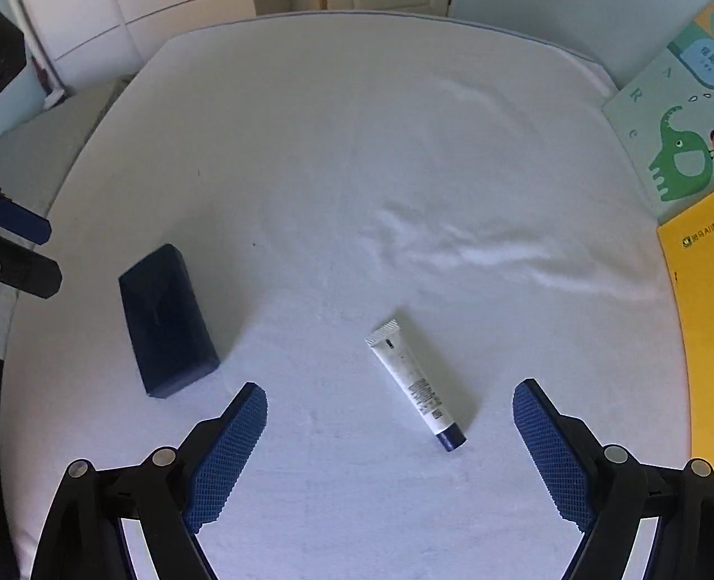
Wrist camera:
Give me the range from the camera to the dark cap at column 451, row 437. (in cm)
16.5 centimetres

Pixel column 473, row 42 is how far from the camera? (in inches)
13.1 inches

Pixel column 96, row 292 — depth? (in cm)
21.5 centimetres

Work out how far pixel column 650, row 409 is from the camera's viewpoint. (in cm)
16.8 centimetres

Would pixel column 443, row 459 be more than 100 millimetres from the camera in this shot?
Yes

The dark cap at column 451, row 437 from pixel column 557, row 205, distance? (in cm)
19.4 centimetres

